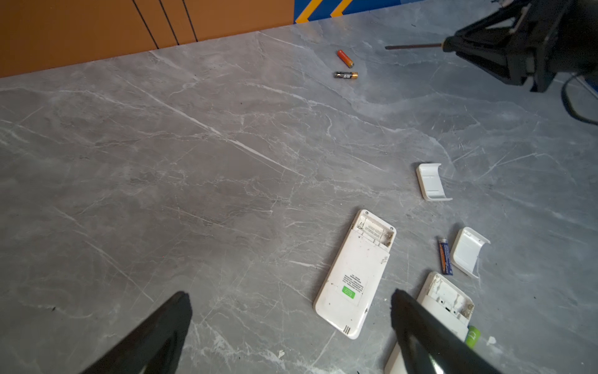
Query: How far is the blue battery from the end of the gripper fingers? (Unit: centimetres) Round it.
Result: 27 cm
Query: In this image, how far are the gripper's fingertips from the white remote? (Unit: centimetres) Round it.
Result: 18 cm
